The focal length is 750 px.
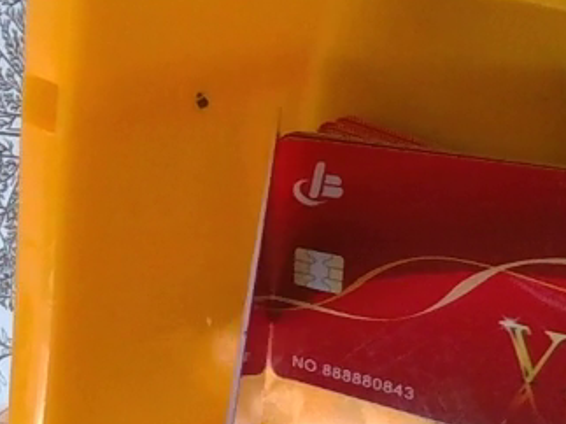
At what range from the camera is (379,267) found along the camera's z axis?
0.473 feet

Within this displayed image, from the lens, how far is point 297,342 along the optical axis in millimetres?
156

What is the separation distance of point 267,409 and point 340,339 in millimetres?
47

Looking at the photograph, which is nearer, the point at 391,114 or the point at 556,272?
the point at 556,272

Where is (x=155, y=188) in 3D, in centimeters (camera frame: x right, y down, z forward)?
(-2.1, -0.4, 12.3)

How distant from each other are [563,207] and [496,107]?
0.028 metres

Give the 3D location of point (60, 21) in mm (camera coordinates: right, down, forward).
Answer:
(-29, -24, 96)

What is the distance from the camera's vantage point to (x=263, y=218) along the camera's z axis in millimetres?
148

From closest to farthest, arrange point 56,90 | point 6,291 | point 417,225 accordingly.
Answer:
point 56,90
point 417,225
point 6,291

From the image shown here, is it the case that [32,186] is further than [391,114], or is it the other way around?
[391,114]

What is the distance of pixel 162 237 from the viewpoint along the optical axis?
0.129m

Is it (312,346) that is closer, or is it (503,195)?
(503,195)

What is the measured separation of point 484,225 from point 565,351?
1.03 inches

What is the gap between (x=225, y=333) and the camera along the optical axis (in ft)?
0.527

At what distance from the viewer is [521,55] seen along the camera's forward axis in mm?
144

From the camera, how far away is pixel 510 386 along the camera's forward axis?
0.141 m

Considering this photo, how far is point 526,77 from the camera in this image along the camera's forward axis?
0.476 ft

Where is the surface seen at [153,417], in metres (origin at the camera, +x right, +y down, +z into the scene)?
(-0.026, 0.041, 0.146)

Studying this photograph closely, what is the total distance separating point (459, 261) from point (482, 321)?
1.2cm

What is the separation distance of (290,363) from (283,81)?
58mm

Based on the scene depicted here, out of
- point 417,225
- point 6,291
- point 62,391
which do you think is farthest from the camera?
point 6,291

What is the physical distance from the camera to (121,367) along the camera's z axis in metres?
0.131
